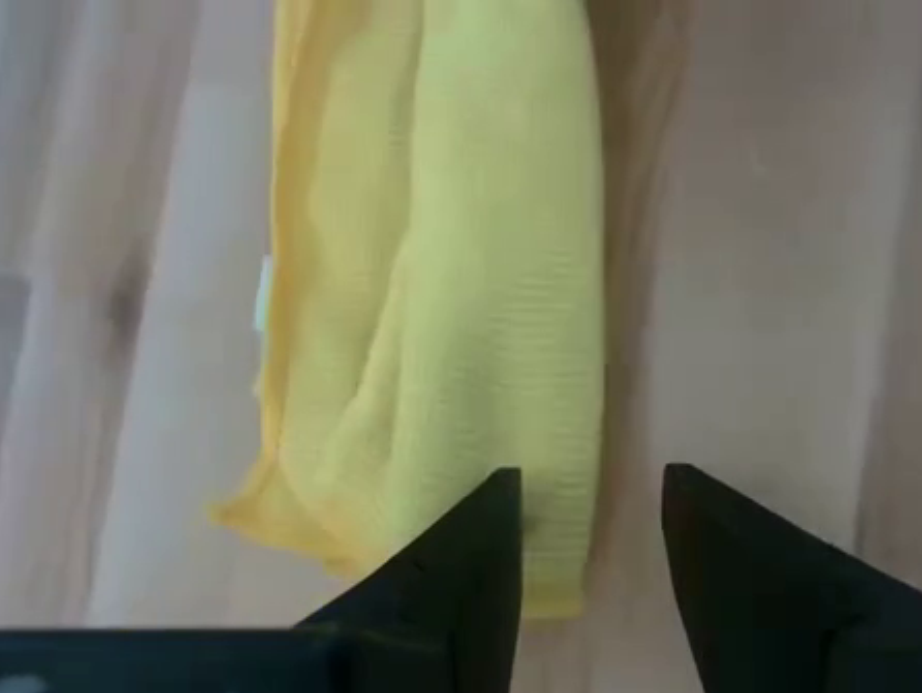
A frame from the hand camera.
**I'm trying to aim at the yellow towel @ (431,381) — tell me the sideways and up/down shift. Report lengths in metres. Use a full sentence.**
To center the yellow towel on the tool axis, the gripper moves 0.025 m left and 0.020 m up.

